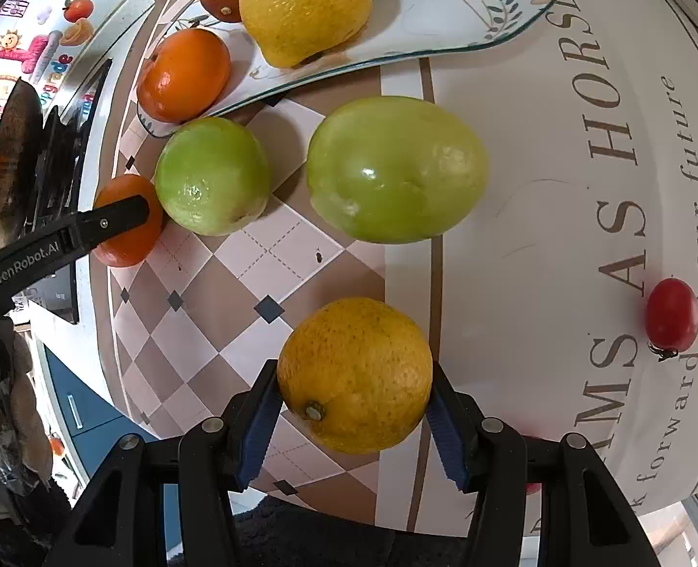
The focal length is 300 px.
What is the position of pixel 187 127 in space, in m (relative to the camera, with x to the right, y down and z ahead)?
(-0.073, -0.071, 0.108)

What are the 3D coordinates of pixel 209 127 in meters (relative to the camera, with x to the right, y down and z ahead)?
(-0.060, -0.068, 0.107)

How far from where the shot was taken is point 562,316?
0.334 ft

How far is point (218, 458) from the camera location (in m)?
0.061

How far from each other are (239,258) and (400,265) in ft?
0.285

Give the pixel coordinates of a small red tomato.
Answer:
[672, 314]

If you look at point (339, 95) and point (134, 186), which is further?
point (134, 186)

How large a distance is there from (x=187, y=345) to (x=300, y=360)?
135 mm

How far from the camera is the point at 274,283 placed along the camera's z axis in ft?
0.489

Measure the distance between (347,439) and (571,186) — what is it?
0.129m

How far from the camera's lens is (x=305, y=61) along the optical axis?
0.121 meters

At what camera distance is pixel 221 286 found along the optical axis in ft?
0.534

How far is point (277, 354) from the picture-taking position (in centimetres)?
15.2

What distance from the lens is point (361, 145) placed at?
0.257 ft

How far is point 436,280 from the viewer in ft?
0.396

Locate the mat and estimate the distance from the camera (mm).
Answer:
(572, 203), 96 mm

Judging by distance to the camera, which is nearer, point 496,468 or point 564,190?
point 496,468

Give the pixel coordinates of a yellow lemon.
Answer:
(354,375)

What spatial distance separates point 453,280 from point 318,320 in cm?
5.9

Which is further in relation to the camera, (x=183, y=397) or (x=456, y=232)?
(x=183, y=397)
